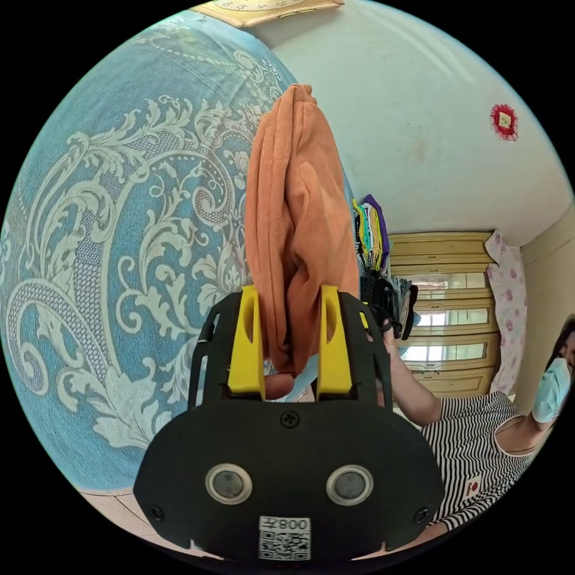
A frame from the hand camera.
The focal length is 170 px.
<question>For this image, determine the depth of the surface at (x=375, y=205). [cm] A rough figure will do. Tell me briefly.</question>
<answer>The depth of the surface at (x=375, y=205) is 116 centimeters.</answer>
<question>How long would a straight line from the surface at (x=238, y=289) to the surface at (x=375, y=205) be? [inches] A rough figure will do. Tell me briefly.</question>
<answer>The Euclidean distance from the surface at (x=238, y=289) to the surface at (x=375, y=205) measures 56 inches.</answer>
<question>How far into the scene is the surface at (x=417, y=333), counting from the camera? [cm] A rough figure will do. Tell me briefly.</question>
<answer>The surface at (x=417, y=333) lies at roughly 172 centimeters from the camera.</answer>
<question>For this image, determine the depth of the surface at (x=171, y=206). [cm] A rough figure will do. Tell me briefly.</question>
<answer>The surface at (x=171, y=206) lies at roughly 13 centimeters from the camera.</answer>
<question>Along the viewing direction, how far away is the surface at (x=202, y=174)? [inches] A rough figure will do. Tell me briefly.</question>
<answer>From the viewpoint of this photo, the surface at (x=202, y=174) is 6 inches away.</answer>
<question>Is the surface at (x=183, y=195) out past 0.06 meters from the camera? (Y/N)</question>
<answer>Y</answer>
